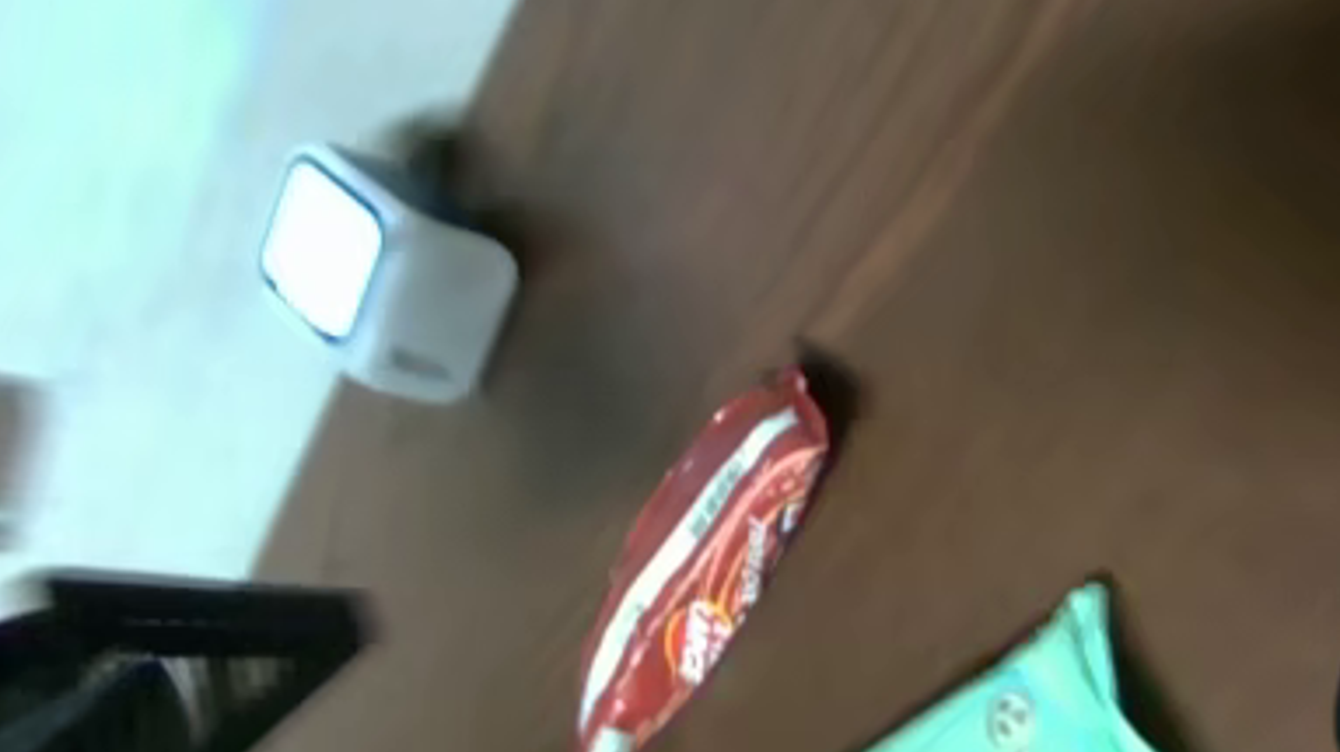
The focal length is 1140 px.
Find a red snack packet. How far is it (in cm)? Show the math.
Location: (722, 515)
Edge pixels: (623, 552), (744, 615)
Size in the image = √((744 - 623)² + (615 - 552)²) = 136 px
Real size ≈ 4.4 cm
Distance = focal length × real size / size in the image = 1140 × 4.4 / 136 = 36.9 cm
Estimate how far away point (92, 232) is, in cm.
60.6
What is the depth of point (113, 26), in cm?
54.2
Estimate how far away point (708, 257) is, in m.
0.404
